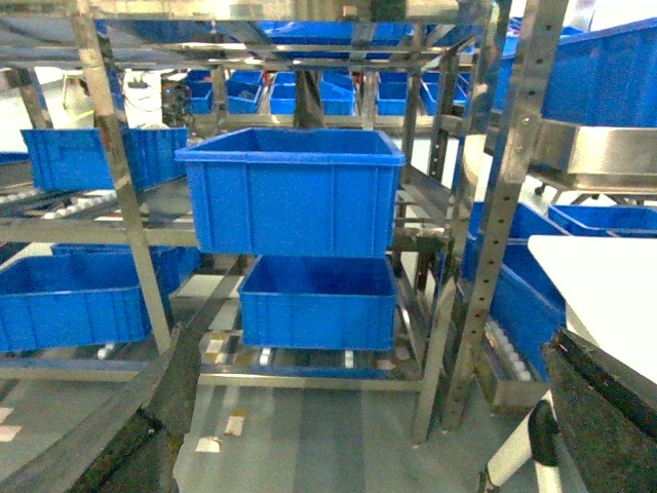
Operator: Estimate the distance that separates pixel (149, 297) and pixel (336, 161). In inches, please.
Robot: Approximately 22.4 inches.
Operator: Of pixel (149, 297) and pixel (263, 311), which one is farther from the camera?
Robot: Pixel (263, 311).
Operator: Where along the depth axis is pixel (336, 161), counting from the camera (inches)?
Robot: Approximately 24.0 inches.
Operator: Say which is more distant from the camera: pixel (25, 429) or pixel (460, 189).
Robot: Pixel (25, 429).
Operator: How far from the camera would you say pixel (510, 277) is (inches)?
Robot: Approximately 40.2 inches.
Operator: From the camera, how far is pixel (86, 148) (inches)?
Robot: Approximately 43.2 inches.
